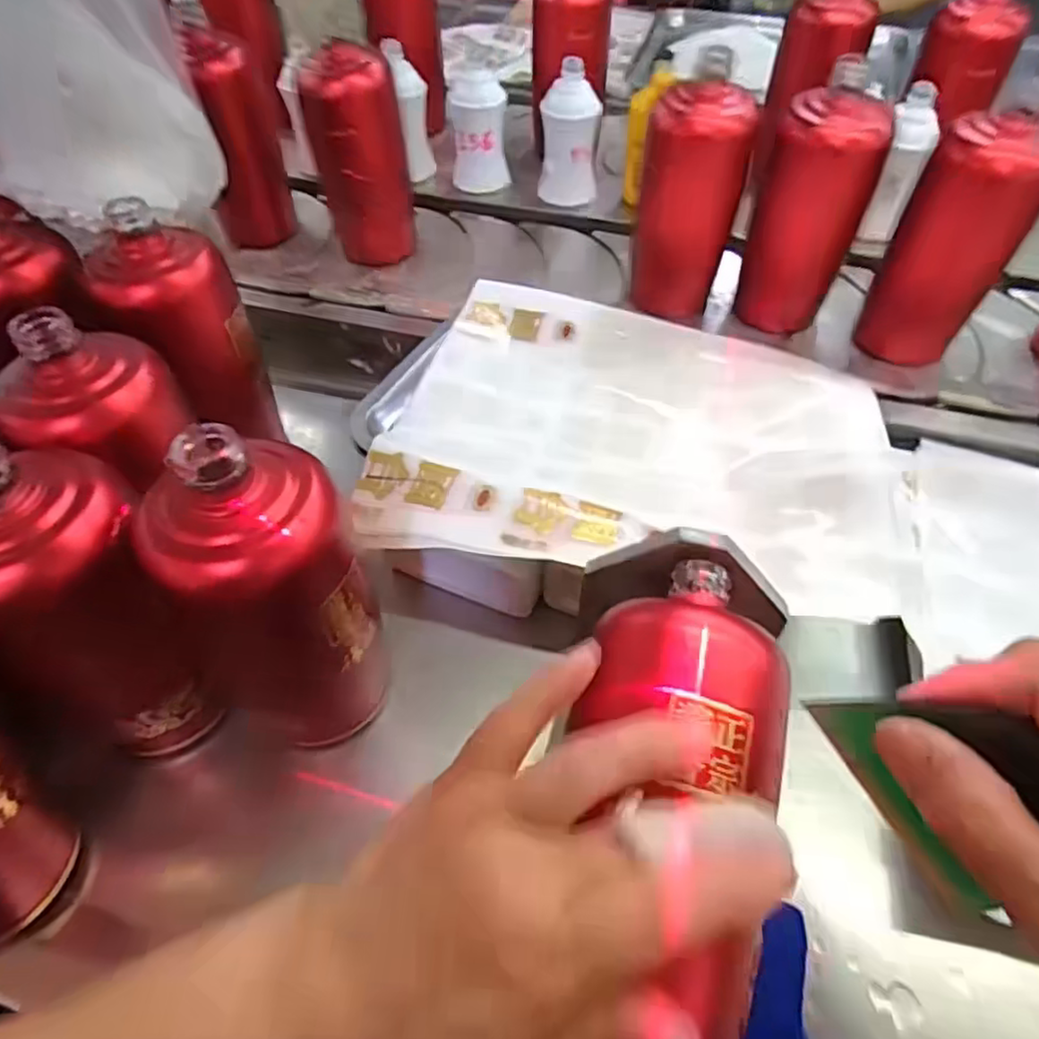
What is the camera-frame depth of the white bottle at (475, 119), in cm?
66.6
